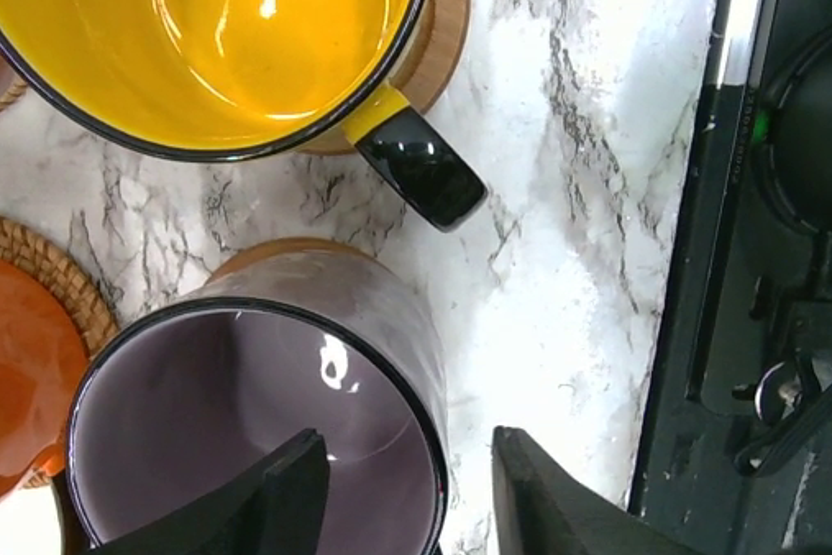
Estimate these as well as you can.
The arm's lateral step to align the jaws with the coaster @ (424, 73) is 0.3 cm to the right.
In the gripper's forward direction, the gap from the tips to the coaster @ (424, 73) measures 11.7 cm.
